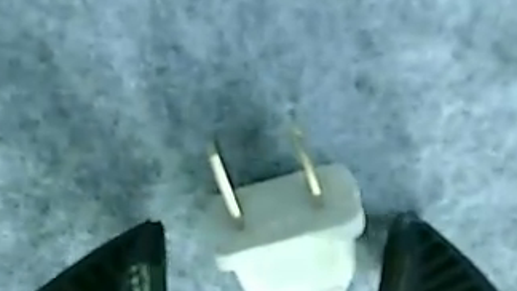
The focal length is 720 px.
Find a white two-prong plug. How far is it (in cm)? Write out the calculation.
Position in the image: (289, 227)
Opposite edges: (224, 271), (353, 246)
Size in pixels = sqrt((353 - 224)^2 + (271 - 246)^2) = 131 px
True size: about 2.0 cm
Distance = focal length * true size / size in pixels = 720 * 2.0 / 131 = 11.0 cm
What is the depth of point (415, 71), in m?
0.105
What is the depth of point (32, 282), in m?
0.128
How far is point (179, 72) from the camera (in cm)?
10.8
